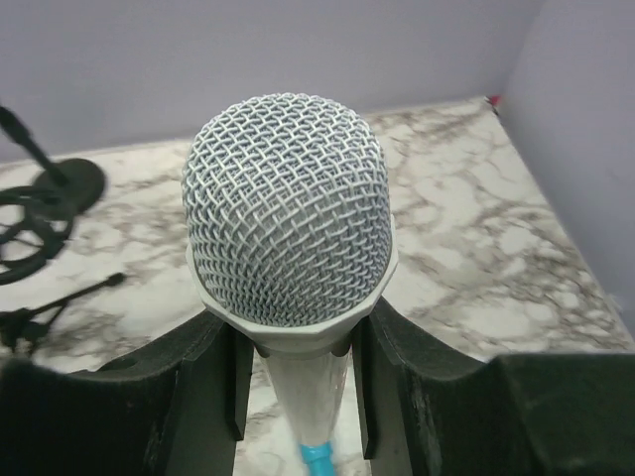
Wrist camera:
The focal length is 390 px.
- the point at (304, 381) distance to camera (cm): 13.5
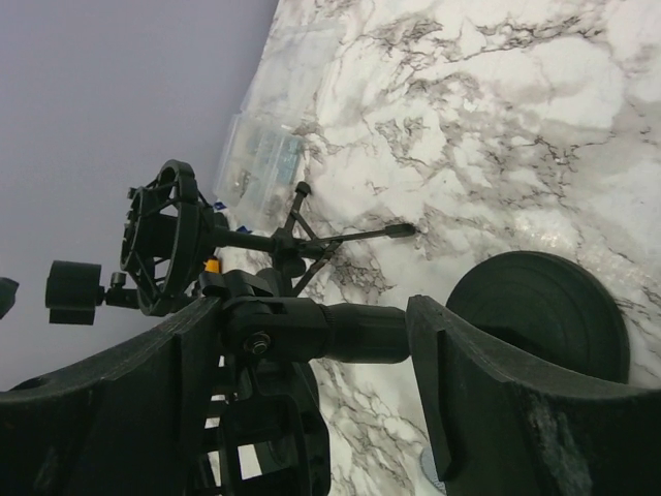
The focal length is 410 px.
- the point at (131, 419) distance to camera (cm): 7.8
